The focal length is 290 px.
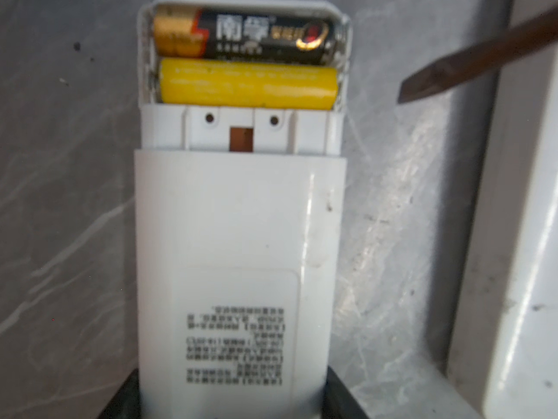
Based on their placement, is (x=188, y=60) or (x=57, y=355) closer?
(x=188, y=60)

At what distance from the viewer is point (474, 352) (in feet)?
0.290

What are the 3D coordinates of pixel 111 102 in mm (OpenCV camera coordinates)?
(-50, -30, 80)

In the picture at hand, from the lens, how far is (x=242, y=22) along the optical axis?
67 millimetres

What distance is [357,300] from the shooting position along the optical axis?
95 mm

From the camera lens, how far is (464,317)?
0.093 m

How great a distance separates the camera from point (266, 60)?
71 mm

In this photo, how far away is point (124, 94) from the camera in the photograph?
8.0 centimetres

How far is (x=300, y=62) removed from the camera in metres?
0.073

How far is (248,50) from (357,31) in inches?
1.31

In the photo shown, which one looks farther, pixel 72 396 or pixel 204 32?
pixel 72 396

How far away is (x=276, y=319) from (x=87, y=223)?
2.54 inches

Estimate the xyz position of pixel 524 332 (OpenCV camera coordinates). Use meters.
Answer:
(0.059, 0.028, 0.082)

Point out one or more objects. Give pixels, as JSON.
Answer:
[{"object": "remote", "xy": [238, 233]}]

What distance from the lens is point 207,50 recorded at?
0.068 meters

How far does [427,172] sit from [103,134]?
9.5 centimetres
